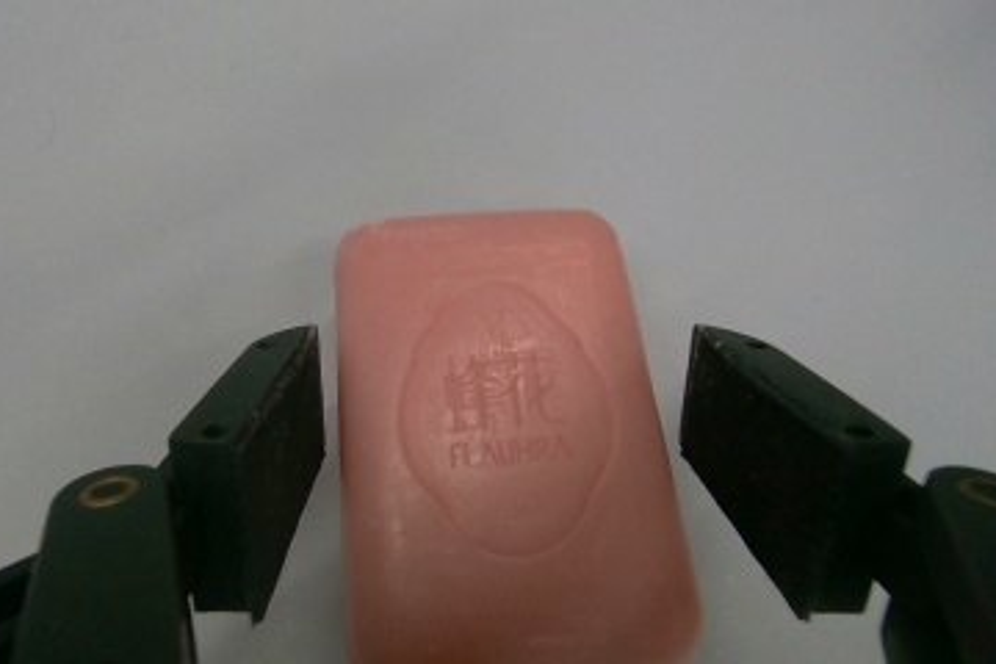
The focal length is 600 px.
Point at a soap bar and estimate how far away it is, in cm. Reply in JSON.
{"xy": [504, 319], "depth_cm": 10.0}
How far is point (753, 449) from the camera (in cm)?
8.0
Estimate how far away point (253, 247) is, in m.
0.135
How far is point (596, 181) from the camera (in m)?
0.146
